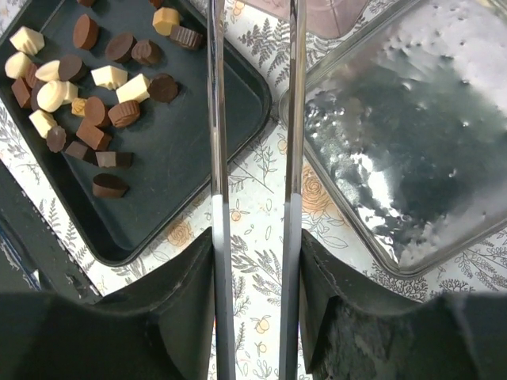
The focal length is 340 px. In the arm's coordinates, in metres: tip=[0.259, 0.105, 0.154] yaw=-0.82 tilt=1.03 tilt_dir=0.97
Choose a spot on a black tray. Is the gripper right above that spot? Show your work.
Black tray: at (119, 223)
Going straight down, the gripper lands at: (322, 235)
Error right in the image ~ -0.216 m
Error up in the image ~ 0.014 m
Image right, in the arm's axes = (cos(yaw), sin(yaw)) = (cos(-0.82), sin(-0.82)) = (0.682, -0.731)
Image up, in the arm's axes = (-sin(yaw), cos(yaw)) = (0.731, 0.682)
Move = error right * image right + error up * image up = -0.216 * (0.682, -0.731) + 0.014 * (0.731, 0.682) = (-0.137, 0.167) m
Target = tip + move = (0.259, 0.105) + (-0.137, 0.167) = (0.122, 0.272) m
Length of the move = sqrt((-0.137)**2 + 0.167**2) = 0.216 m
Lined up (within 0.02 m)? 0.216 >= 0.02, so no
